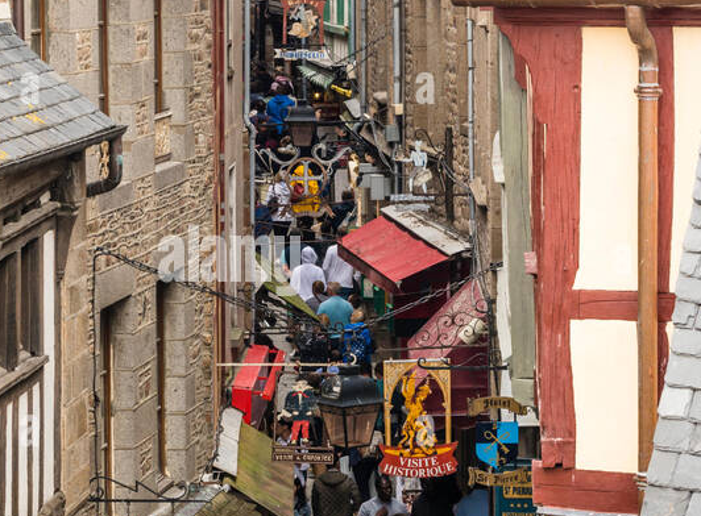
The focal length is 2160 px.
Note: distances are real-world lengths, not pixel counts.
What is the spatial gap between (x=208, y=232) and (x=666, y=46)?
9.03 m

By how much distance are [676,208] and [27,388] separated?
4.86 metres

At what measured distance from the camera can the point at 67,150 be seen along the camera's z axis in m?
13.8

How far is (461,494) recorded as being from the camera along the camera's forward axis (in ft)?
67.0

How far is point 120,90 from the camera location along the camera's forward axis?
17159 mm

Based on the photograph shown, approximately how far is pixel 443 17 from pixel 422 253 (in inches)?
108

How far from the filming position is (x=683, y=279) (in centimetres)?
722

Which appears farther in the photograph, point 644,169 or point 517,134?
point 517,134

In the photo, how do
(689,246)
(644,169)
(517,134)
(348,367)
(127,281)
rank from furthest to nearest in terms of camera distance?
1. (348,367)
2. (127,281)
3. (517,134)
4. (644,169)
5. (689,246)

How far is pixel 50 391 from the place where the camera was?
14693 millimetres

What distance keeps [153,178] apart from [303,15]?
79.9 feet

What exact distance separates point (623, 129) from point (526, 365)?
1875 millimetres

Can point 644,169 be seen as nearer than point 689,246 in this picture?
No

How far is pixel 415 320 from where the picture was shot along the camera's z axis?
25.7 meters

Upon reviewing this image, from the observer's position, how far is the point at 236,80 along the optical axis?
2368cm

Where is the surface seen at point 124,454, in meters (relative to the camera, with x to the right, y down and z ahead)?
(-1.80, 1.57, 17.15)

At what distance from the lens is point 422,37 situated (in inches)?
1078

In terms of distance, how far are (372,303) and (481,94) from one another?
828 centimetres

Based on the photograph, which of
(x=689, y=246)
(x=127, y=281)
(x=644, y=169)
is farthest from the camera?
(x=127, y=281)

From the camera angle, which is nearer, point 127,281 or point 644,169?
point 644,169

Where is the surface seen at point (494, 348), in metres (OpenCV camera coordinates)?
(1.26, 0.79, 19.10)

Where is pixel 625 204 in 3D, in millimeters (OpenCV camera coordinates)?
(1421, -275, 11329)

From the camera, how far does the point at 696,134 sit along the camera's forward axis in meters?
11.2
